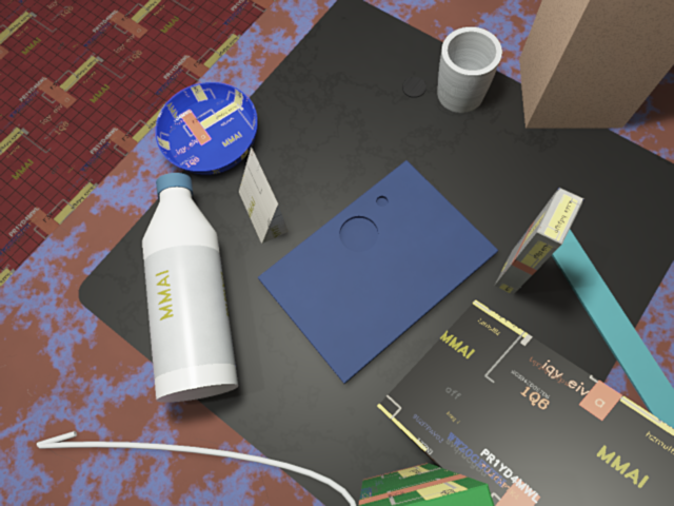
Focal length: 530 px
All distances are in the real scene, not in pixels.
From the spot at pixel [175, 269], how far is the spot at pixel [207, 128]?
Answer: 170 mm
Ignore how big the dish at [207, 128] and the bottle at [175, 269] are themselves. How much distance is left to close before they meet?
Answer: 12 mm
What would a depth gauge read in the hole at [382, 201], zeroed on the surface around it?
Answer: 5 mm
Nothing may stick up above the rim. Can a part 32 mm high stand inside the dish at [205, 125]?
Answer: no
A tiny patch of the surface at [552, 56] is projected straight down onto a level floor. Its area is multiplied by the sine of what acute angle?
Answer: 0°
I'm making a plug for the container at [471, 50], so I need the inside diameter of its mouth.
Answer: 42 mm
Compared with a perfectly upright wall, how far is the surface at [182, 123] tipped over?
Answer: 90°
